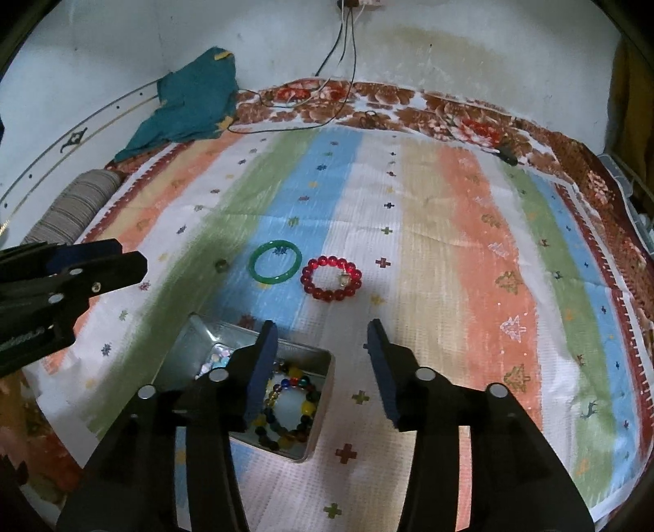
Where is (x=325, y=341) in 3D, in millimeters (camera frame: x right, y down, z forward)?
(-1, 78, 261)

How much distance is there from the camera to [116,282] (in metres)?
0.096

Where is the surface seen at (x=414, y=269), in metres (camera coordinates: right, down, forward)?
(0.113, 0.003, 0.312)

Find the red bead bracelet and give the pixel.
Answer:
[332, 278]

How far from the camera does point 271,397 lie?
21.8 centimetres

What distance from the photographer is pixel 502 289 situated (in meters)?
0.286

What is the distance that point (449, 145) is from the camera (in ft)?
1.860

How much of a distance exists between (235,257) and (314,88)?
0.812 meters

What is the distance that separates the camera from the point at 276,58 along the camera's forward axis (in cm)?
73.7

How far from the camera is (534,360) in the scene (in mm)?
218

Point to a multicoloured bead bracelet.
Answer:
(292, 409)

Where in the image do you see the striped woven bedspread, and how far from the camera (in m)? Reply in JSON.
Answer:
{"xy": [470, 229], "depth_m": 0.357}

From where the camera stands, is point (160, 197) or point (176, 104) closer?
point (160, 197)

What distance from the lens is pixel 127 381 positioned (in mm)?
208

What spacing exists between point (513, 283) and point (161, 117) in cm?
108.7

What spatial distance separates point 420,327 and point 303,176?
35.1cm

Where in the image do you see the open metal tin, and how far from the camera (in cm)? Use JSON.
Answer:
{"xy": [323, 360], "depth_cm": 19.9}

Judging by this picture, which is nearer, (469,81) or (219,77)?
(469,81)

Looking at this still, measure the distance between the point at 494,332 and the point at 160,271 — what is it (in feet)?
1.532

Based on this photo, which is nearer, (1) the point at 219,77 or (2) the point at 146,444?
(2) the point at 146,444

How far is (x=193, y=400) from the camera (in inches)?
2.45
